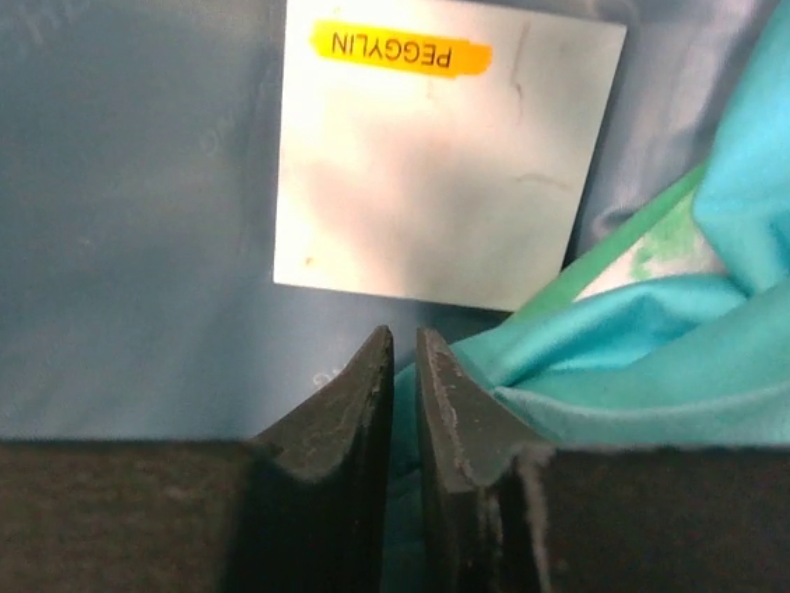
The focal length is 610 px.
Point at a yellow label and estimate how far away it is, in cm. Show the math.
Location: (388, 48)
Endpoints: (312, 37), (489, 63)
Size in the image = √((489 − 312)² + (63 − 37)²) = 179 px
Actual size ≈ 4.0 cm
Distance from the camera = focal length × actual size / size in the image = 610 × 4.0 / 179 = 13.6 cm
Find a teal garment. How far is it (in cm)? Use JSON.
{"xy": [762, 354], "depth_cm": 11.3}
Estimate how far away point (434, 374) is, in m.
0.107
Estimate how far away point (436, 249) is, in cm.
15.8
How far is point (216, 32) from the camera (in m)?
0.135
